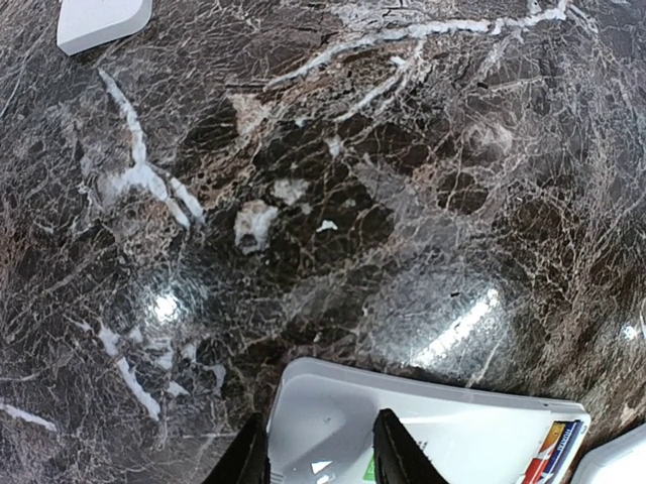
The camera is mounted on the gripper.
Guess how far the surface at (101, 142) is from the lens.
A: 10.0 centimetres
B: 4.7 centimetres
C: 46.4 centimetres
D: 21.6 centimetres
A: 10.0 centimetres

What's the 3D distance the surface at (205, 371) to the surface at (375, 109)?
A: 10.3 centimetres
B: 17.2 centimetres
A: 10.3 centimetres

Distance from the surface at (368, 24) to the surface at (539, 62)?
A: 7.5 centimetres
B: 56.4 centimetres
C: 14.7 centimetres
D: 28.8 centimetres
A: 7.5 centimetres

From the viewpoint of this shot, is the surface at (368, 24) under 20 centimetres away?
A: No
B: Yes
B: Yes

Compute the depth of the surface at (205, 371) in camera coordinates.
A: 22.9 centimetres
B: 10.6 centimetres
B: 10.6 centimetres

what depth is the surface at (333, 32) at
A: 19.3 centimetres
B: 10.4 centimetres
B: 10.4 centimetres

